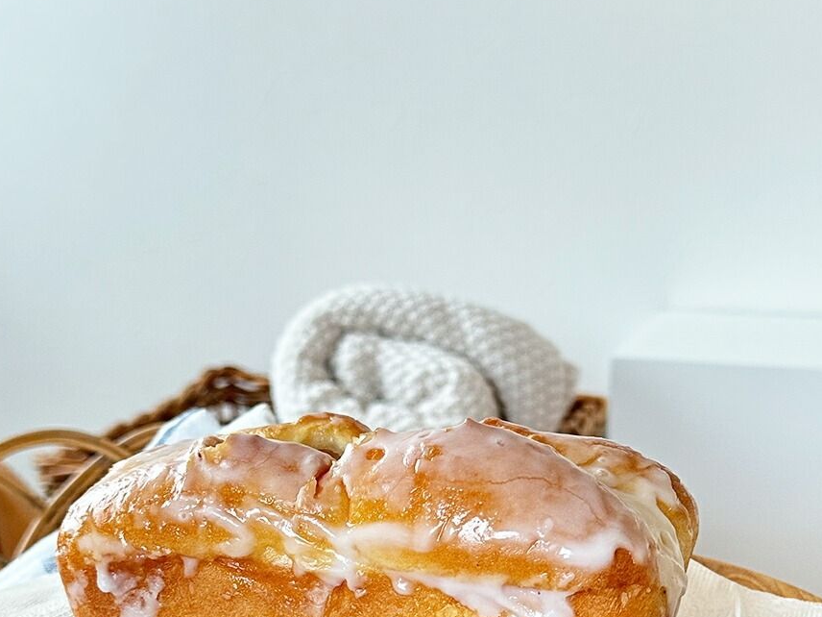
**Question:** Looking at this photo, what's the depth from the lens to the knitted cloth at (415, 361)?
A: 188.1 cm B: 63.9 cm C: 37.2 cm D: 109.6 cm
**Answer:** D

